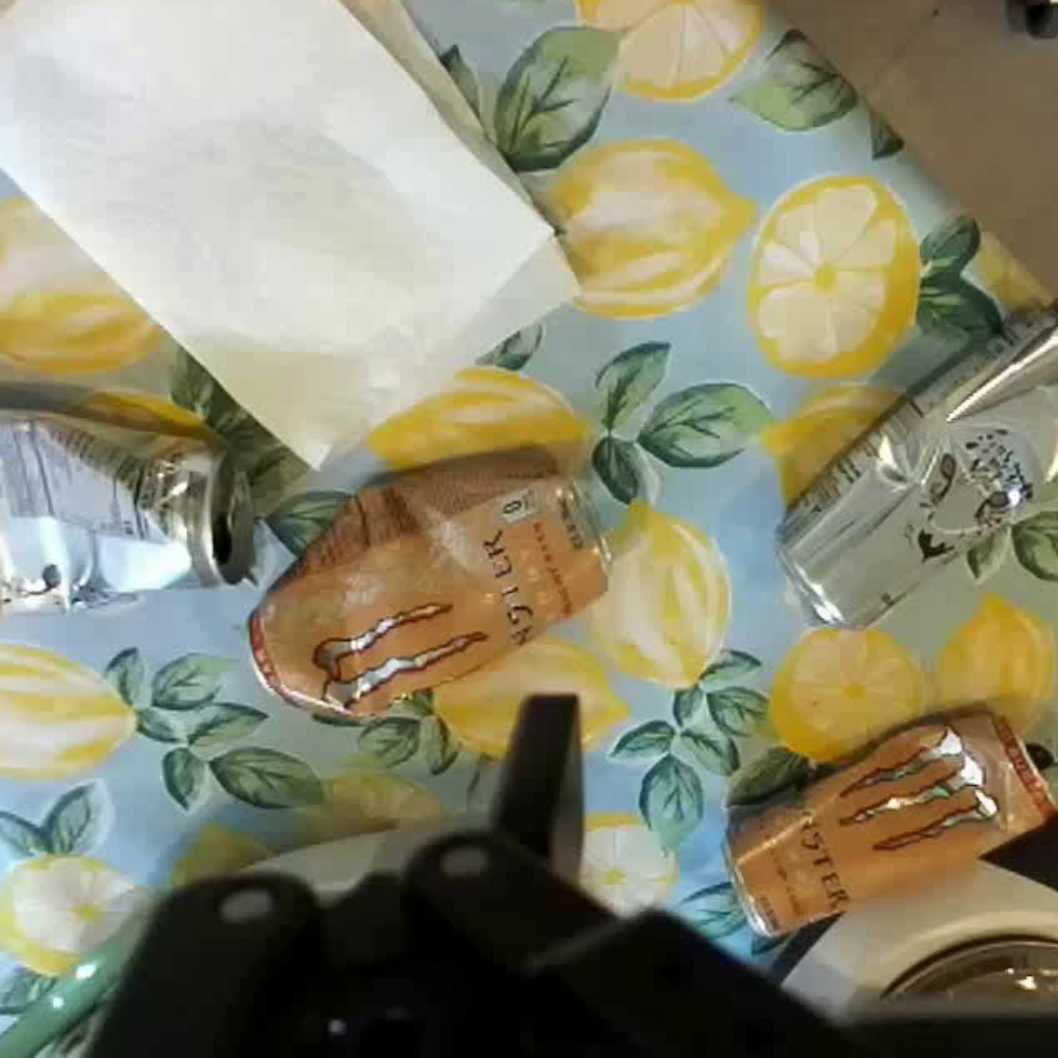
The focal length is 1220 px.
- How wide should I open the fingers to get around the brown can at pixel (454, 563) in millimetres? A rough figure will do. Spell it out.
- Eighty-eight millimetres
- Give the true size of the brown can at pixel (454, 563) along its longest axis. Report lengths in millimetres. A rough figure will do. Spell it out.
- One hundred forty-seven millimetres
